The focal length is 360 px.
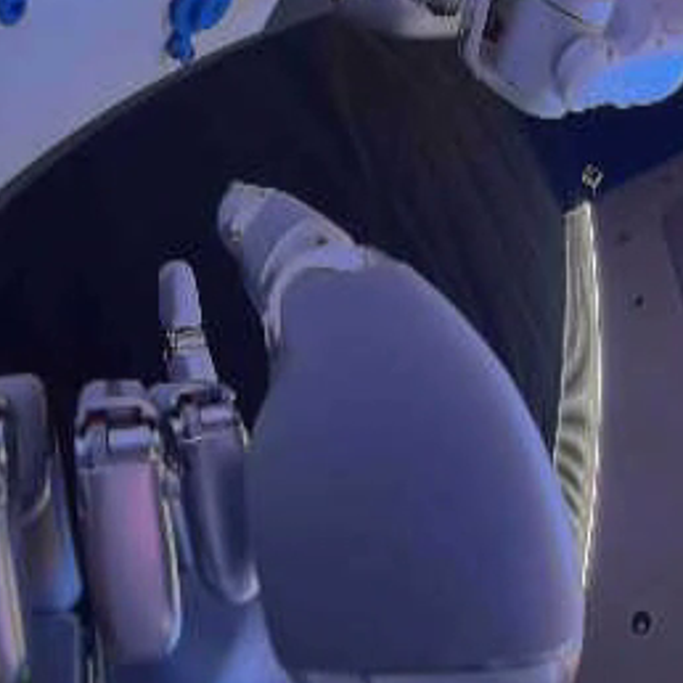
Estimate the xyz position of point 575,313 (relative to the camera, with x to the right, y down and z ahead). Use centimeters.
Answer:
(133.4, -12.4, 182.7)

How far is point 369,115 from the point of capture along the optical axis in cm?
105.1

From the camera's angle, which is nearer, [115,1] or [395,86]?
[115,1]

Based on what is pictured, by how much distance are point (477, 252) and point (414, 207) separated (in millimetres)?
365

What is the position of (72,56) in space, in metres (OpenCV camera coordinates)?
(-0.158, -0.145, 0.152)

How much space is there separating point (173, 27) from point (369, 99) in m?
0.97

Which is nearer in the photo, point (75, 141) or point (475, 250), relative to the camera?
point (75, 141)

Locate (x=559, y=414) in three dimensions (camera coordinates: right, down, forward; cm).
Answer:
(107.8, 27.5, 159.4)

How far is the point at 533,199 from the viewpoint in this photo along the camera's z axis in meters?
1.86

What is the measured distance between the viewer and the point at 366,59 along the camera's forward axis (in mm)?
1113

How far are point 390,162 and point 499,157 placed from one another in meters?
0.92

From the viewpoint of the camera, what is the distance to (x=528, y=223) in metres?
1.72

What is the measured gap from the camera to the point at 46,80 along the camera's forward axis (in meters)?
0.14

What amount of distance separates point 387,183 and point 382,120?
206mm

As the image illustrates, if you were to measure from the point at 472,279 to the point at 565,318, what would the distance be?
1.00 m

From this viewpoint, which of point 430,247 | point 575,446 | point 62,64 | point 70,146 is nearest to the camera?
point 62,64

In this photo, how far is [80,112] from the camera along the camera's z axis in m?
0.20

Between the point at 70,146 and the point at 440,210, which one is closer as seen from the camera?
the point at 70,146

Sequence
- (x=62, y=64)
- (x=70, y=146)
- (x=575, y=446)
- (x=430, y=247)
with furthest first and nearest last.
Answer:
(x=575, y=446) > (x=430, y=247) > (x=70, y=146) > (x=62, y=64)

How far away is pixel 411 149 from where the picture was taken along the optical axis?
116.0cm

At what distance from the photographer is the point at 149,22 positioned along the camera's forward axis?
0.20m

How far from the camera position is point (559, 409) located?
5.276 ft

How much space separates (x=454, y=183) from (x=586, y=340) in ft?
3.60
